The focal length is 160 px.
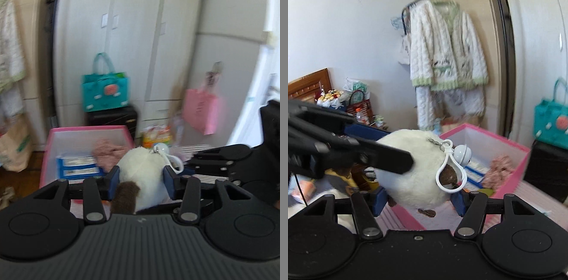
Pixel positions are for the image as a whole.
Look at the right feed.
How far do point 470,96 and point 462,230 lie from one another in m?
1.277

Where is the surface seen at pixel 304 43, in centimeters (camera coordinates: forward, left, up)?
(82.9, 96.5, 80.7)

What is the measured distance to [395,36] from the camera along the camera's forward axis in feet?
4.114

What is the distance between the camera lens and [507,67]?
71.0cm

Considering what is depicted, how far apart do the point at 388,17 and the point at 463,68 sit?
87.9 centimetres

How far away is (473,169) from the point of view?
1.385 ft

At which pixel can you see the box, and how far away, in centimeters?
[485, 133], 40.9 centimeters

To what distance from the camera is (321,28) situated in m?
0.856

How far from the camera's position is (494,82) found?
1112mm

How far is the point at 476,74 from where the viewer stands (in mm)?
1035

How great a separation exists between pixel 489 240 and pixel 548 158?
92.0 cm

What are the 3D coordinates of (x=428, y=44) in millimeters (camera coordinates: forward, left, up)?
(837, -14, 571)

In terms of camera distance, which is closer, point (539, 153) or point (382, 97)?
point (539, 153)

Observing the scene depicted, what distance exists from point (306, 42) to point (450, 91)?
1.347 metres

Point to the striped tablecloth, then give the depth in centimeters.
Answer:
(539, 200), 31.2 centimeters

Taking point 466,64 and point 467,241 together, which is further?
point 466,64

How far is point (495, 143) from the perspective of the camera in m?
0.390

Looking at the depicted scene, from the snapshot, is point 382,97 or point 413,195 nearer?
point 413,195

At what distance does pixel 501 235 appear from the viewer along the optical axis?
48 mm
